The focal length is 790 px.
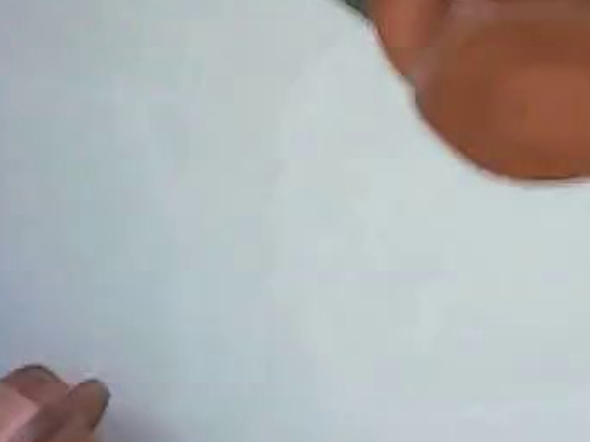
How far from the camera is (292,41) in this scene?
0.742ft

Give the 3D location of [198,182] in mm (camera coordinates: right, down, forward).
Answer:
(-29, -12, 241)

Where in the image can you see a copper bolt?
(547,41)

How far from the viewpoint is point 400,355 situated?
245 millimetres

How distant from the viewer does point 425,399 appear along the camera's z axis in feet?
0.810

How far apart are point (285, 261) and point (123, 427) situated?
0.080 m

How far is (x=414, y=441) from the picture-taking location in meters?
0.251

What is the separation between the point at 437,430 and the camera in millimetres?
249

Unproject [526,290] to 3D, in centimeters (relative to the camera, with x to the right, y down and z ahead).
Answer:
(7.0, 2.1, 23.4)

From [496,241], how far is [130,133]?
11.4 centimetres

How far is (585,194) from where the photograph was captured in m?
0.225

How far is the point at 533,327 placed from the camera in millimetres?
237

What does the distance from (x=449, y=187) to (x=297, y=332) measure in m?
0.066

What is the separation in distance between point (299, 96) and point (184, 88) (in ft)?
0.112

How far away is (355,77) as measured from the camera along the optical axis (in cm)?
22.6
